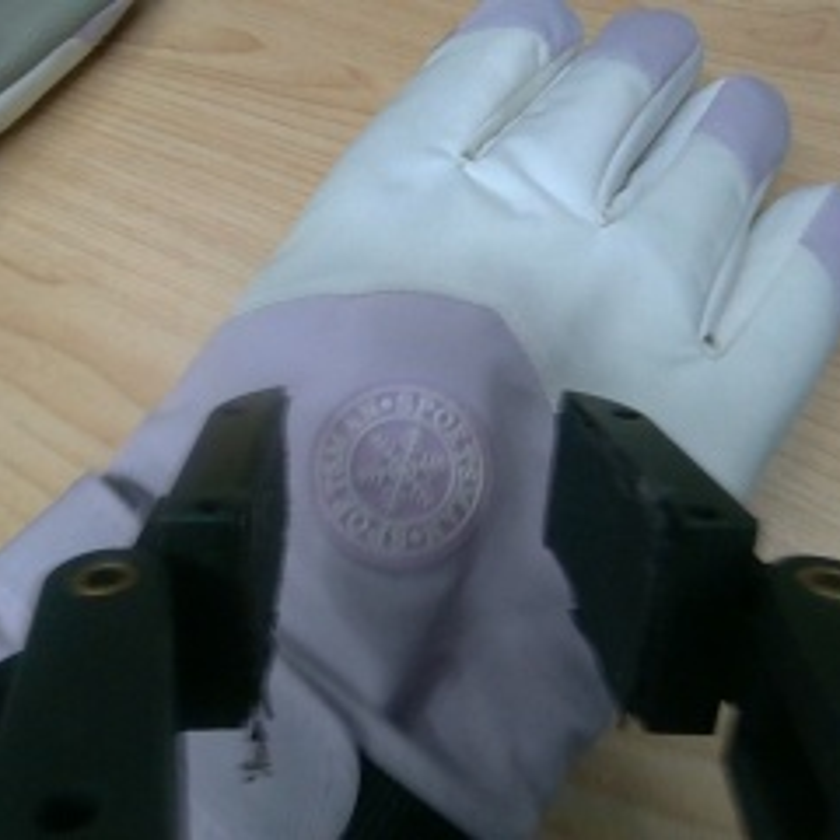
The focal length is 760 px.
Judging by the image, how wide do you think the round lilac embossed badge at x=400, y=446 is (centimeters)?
About 2.4 centimeters.
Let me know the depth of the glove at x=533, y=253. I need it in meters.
0.130 meters.
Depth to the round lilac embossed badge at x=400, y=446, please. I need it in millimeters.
Roughly 107 millimeters.
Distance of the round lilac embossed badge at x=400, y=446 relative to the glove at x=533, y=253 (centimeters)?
My estimate is 4.7 centimeters.
